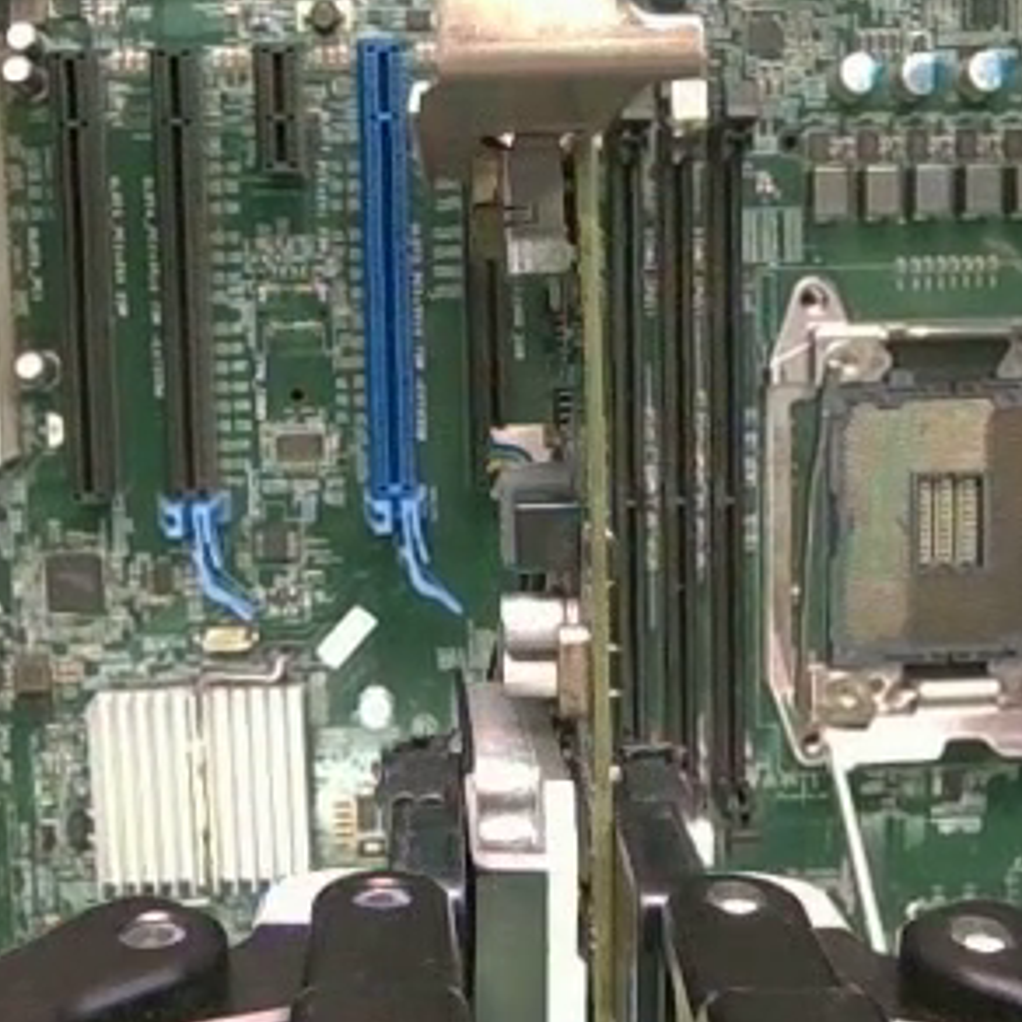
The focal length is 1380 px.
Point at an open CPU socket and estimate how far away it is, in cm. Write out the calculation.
Position in the image: (946, 516)
Opposite edges: (945, 323), (945, 719)
Span in the image = 719 - 323 = 396 px
Actual span ≈ 8.2 cm
Distance = focal length · actual span / span in the image = 1380 · 8.2 / 396 = 28.6 cm
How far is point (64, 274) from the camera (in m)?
0.278
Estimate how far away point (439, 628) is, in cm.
28.8
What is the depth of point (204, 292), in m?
0.280
